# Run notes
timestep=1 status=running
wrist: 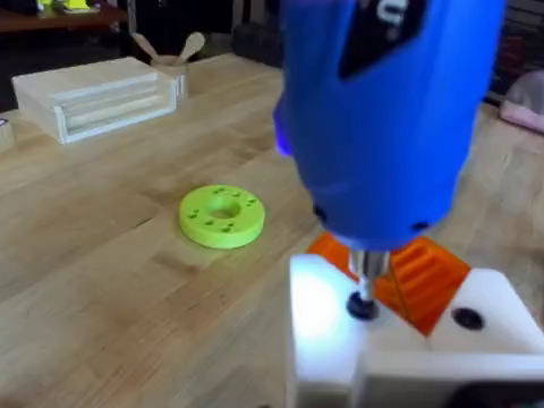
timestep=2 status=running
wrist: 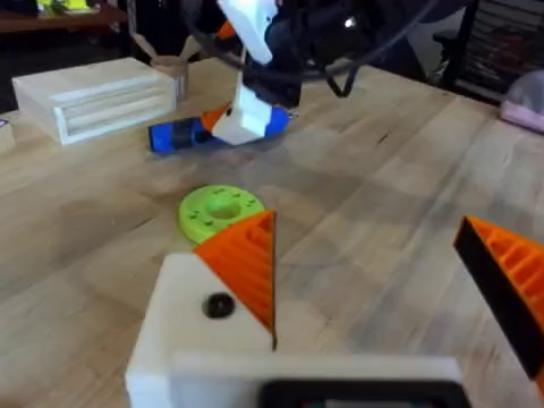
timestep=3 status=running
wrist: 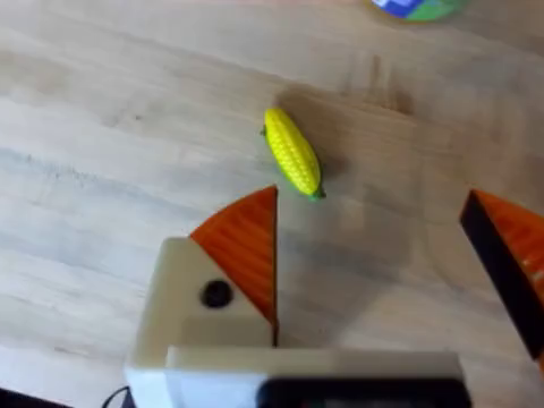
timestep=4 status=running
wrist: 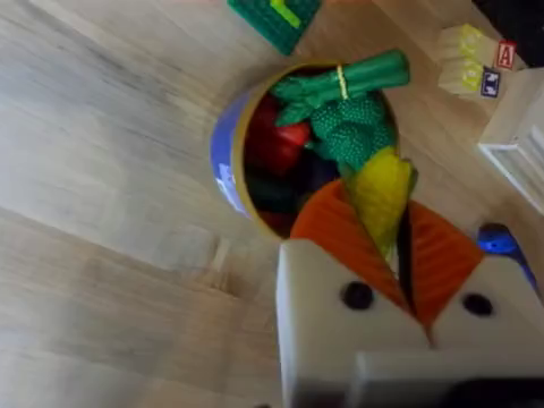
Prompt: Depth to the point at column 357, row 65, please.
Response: 30.9 cm.

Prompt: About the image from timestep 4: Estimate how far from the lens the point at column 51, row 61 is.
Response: Depth: 30.8 cm.

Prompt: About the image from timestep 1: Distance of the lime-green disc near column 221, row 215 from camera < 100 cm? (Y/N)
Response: Y.

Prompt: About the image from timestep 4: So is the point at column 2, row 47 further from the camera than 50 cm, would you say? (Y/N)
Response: N.

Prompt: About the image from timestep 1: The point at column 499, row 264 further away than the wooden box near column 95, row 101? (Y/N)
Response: N.

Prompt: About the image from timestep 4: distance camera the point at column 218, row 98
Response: I'd say 36.8 cm.

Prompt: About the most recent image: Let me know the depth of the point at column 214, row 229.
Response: About 37.3 cm from the camera.

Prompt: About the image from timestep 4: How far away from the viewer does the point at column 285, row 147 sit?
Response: The camera is 33.8 cm from the point at column 285, row 147.

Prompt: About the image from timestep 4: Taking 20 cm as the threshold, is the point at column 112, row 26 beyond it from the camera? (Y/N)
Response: Y.

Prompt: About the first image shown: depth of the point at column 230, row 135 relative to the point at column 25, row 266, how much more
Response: It's 24.9 cm farther away.

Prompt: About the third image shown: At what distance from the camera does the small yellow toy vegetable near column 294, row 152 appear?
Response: Close to 37.1 cm.

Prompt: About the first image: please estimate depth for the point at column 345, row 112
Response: It's 8.4 cm away.

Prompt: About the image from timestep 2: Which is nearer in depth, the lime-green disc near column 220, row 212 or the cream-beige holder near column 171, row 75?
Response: The lime-green disc is closer to the camera.

